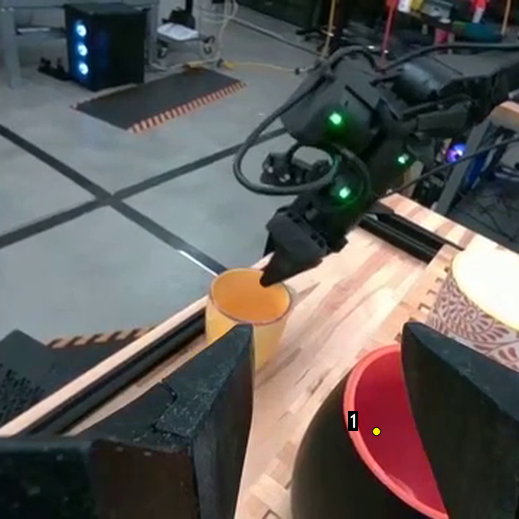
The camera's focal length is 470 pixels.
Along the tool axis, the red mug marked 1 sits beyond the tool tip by 10 centimetres.
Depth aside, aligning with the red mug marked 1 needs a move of 4 centimetres to the right and 11 centimetres down.
